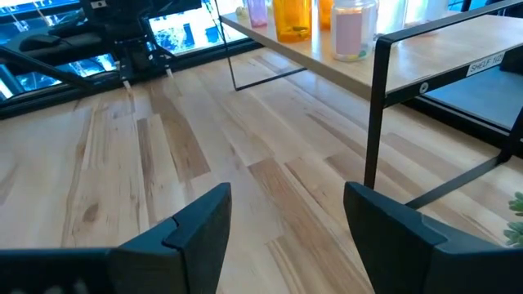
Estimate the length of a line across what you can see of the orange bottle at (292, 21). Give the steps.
Physical span ≈ 3.9 cm
Opposite edges: (274, 21), (311, 21)
Span in the image = 311 − 274 = 37 px
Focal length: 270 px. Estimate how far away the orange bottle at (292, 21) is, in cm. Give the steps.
Distance = focal length × physical span / span in the image = 270 × 3.9 / 37 = 28.5 cm
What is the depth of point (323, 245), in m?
0.25
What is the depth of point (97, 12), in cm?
47.2
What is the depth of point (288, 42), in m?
0.29
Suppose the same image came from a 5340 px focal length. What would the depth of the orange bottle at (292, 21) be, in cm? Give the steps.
Distance = focal length × physical span / span in the image = 5340 × 3.9 / 37 = 562.9 cm
